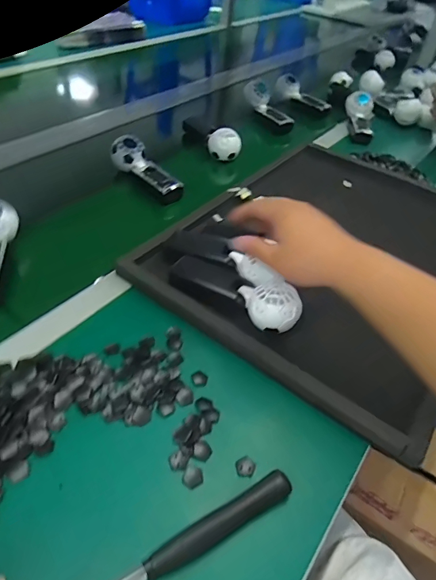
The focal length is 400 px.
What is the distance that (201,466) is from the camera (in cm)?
39.0

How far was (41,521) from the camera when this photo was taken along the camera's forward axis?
0.35 meters

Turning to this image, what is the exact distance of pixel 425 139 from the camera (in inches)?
38.92

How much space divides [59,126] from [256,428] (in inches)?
70.31

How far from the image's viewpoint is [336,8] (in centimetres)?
188.8

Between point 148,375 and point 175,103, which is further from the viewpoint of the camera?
point 175,103

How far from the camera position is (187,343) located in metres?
0.49

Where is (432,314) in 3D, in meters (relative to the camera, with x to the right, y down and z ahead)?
(0.190, 0.022, 0.358)

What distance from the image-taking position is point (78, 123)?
181.6 centimetres

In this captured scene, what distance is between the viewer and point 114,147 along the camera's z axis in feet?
2.38

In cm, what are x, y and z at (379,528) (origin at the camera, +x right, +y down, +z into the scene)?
(33.3, 49.4, 83.5)

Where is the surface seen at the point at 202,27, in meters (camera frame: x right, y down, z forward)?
(-0.061, -1.020, 1.565)

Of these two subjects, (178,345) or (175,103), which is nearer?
(178,345)

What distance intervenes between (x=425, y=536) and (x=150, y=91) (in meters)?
1.90

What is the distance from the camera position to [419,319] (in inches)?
14.41

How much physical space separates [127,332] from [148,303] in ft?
0.17

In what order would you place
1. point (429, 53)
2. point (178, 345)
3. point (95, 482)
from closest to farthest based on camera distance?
1. point (95, 482)
2. point (178, 345)
3. point (429, 53)

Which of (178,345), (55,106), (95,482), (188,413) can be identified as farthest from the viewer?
(55,106)

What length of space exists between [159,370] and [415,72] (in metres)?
1.21

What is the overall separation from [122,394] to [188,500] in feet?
0.41

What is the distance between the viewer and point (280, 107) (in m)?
1.07

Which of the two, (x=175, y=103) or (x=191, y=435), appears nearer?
(x=191, y=435)

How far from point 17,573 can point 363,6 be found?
2.37 meters
